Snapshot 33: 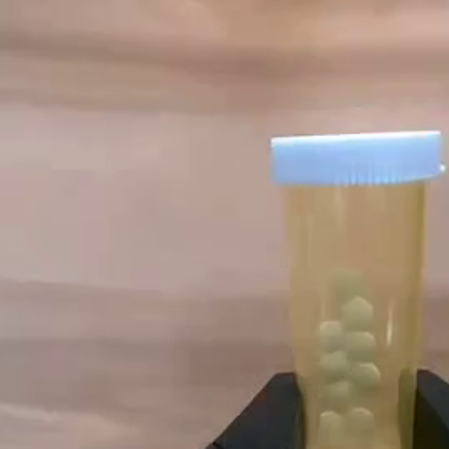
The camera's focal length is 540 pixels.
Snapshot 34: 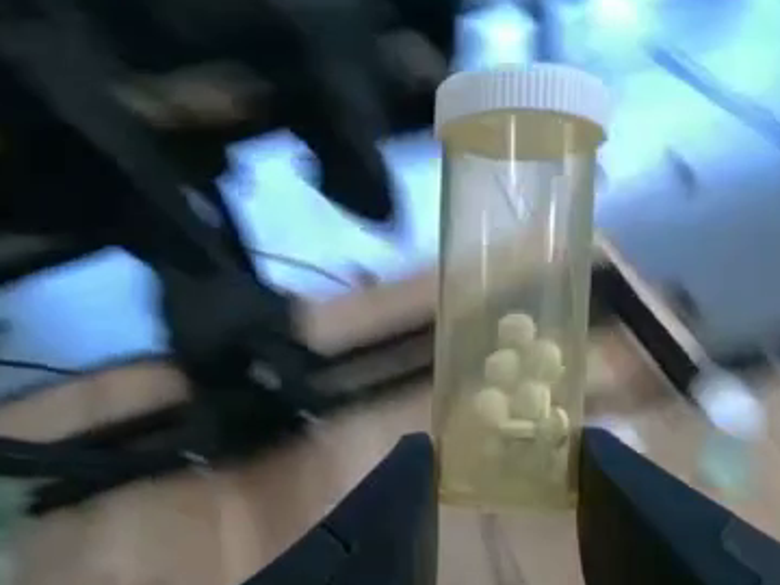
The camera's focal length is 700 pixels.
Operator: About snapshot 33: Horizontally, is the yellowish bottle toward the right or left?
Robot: right
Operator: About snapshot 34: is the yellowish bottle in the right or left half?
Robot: right
